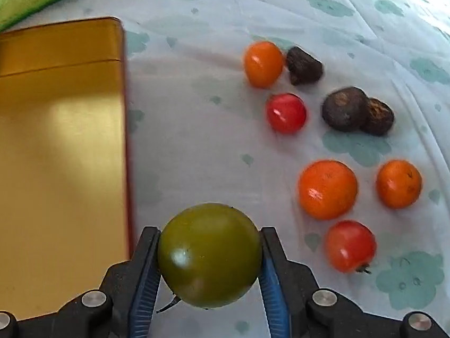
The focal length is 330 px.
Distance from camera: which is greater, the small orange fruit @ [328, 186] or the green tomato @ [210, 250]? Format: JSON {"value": "small orange fruit"}
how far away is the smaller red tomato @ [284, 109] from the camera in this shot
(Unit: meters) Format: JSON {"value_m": 0.233}
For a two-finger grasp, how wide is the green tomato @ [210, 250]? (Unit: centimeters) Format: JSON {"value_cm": 3.4}
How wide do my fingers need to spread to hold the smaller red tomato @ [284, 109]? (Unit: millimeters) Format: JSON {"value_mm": 31}
